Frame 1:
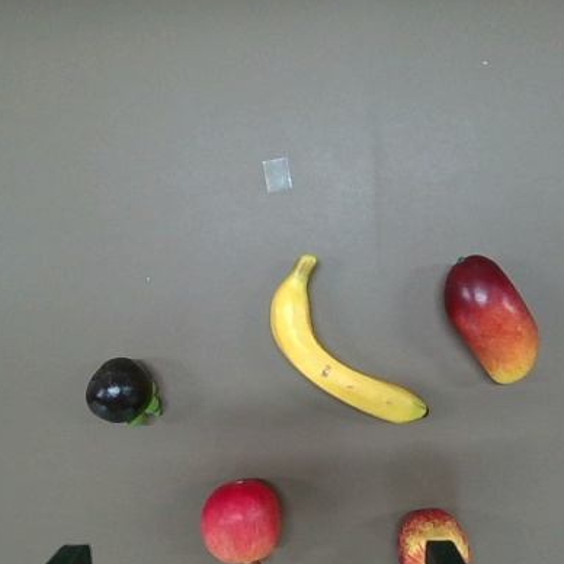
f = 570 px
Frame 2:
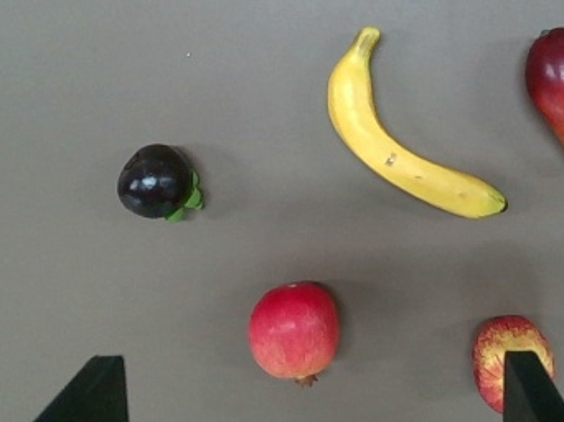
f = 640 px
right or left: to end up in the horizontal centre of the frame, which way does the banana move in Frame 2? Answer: left
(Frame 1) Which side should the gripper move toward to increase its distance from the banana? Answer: left
